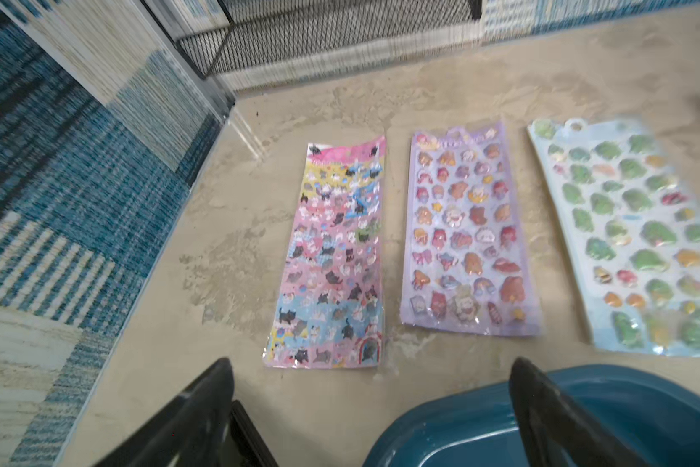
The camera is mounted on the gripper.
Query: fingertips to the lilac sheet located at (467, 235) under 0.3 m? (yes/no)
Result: yes
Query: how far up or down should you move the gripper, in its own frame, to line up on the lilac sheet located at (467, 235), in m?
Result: 0.038 m down
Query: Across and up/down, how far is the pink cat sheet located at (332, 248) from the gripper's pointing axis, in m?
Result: 0.037 m to the left, then 0.059 m down
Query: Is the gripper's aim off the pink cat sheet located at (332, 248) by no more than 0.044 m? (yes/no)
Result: no
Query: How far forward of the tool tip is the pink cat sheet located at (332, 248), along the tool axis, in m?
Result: 0.155 m
